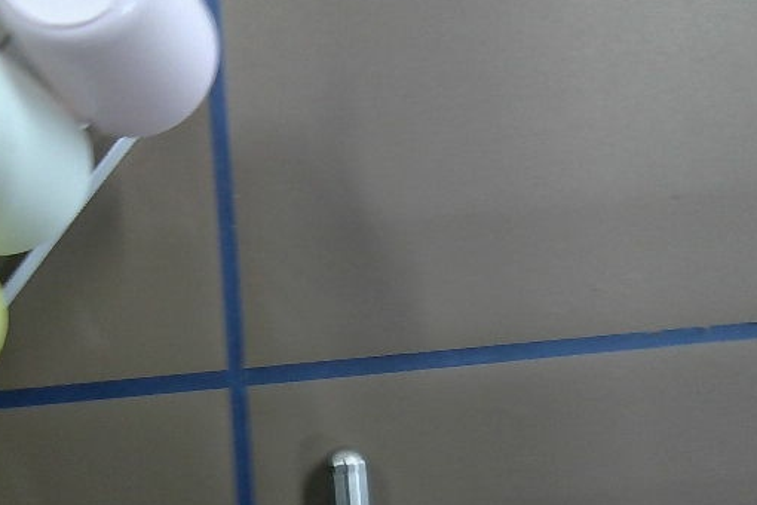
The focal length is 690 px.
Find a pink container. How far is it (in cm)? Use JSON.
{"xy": [129, 57], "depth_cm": 25.9}
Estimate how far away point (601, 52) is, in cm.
40.4
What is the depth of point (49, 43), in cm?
24.7
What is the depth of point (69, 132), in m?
0.29
